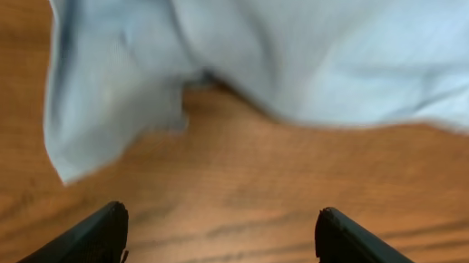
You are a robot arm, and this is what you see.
**Question:** In this image, how far are the gripper's fingertips from the cloth at pixel (355, 36)? Use m.
**Answer:** Approx. 0.107 m

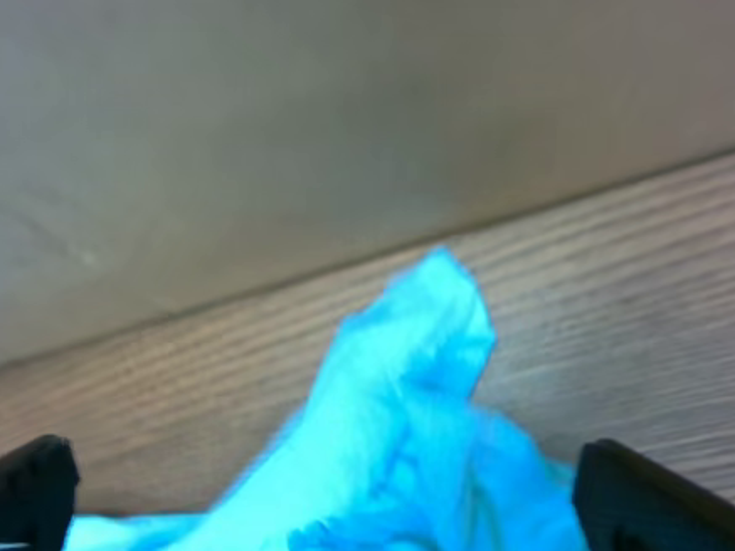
**Question:** In this image, how far are the gripper's fingertips from the blue cloth at pixel (399, 481)? Use m.
**Answer:** Approx. 0.186 m

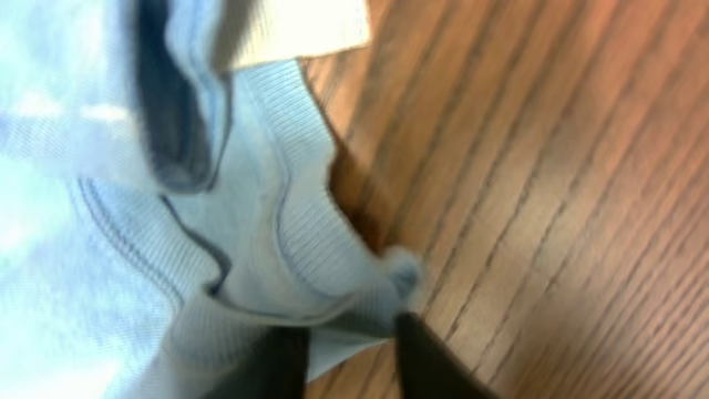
**Question:** In this image, how far are the gripper's fingertips from the cloth at pixel (181, 244)? Use m.
**Answer:** Approx. 0.054 m

